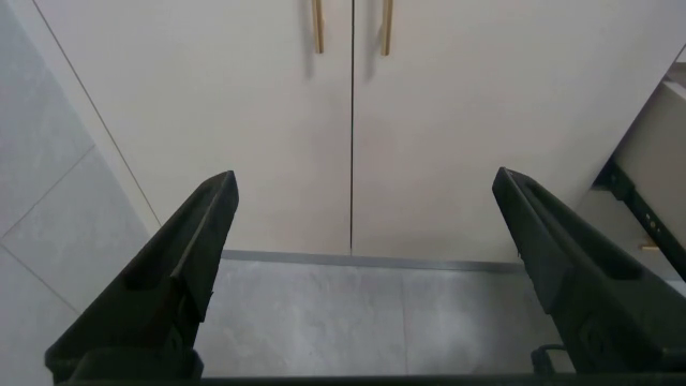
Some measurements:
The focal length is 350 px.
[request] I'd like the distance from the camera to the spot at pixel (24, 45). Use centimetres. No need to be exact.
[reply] Roughly 45 cm.
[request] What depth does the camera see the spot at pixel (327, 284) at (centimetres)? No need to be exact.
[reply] Roughly 85 cm.
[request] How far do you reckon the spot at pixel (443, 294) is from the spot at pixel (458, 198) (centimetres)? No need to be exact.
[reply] It's about 30 cm.
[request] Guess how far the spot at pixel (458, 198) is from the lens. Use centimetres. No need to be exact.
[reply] Somewhere near 64 cm.
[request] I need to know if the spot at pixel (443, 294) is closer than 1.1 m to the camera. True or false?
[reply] true
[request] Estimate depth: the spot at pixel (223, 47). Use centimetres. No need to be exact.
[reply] I'd say 46 cm.
